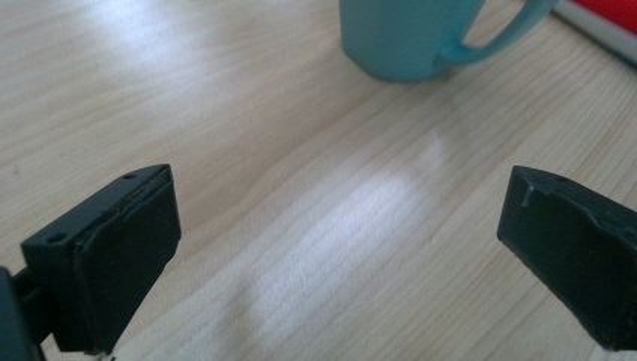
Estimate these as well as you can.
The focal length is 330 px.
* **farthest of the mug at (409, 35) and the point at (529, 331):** The mug at (409, 35).
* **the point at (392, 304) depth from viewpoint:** 0.13 meters.
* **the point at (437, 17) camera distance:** 0.15 meters.
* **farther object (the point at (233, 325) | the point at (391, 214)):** The point at (391, 214).
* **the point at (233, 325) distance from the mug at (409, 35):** 0.15 meters.
